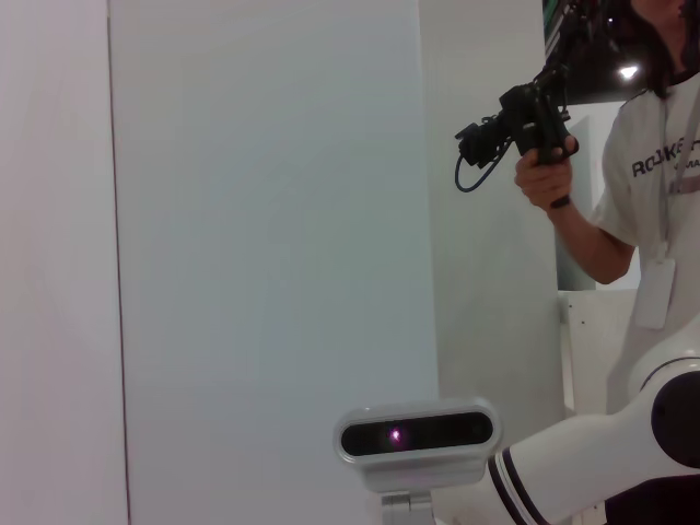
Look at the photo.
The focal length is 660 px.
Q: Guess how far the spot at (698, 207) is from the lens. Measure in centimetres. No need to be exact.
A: 102 cm
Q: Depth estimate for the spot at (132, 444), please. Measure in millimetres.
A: 813 mm
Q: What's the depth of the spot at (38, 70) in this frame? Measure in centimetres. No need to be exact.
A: 70 cm
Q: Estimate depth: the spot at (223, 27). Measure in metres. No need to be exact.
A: 0.85 m
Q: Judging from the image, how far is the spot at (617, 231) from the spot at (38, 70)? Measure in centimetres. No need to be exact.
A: 96 cm
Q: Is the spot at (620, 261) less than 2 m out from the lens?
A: Yes
